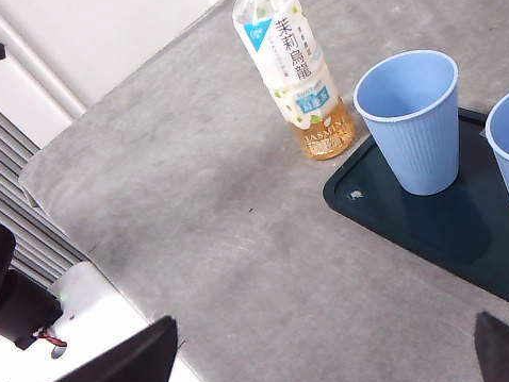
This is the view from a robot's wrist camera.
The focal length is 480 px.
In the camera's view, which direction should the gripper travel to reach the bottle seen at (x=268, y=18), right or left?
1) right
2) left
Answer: 2
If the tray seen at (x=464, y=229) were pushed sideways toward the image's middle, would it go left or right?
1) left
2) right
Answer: 1
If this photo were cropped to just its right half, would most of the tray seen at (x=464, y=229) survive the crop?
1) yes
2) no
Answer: 1
